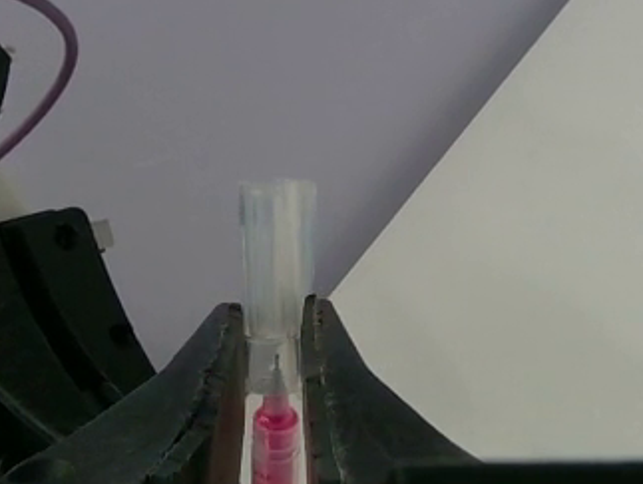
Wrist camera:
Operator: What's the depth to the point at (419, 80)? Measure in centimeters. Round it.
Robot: 74 centimeters, roughly.
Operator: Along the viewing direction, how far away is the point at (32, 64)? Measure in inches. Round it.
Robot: The camera is 26 inches from the point at (32, 64).
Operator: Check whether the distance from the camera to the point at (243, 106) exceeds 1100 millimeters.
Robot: no
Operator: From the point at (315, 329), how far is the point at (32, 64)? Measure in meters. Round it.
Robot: Somewhere around 0.61 meters.
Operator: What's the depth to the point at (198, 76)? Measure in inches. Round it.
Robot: It's 27 inches away.
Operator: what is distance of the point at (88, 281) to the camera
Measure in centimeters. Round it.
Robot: Its depth is about 22 centimeters.
